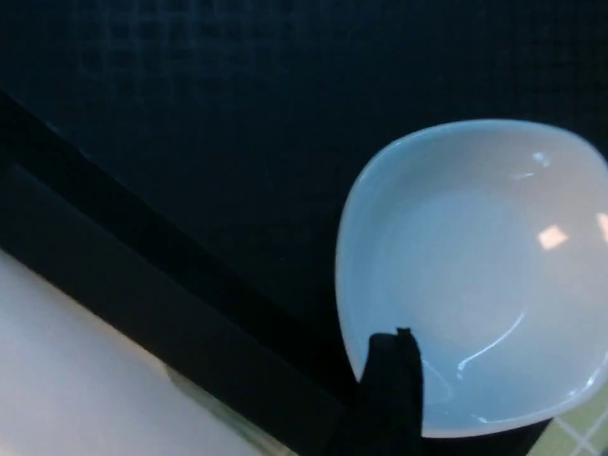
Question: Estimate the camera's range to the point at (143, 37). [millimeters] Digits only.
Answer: 221

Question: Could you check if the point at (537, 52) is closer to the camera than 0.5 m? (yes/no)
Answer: Yes

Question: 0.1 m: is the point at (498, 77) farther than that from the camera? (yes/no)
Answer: Yes

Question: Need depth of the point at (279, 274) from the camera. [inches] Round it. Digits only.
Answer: 9

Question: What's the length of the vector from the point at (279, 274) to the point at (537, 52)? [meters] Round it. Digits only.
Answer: 0.15

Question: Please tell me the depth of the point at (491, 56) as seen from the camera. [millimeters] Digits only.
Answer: 243

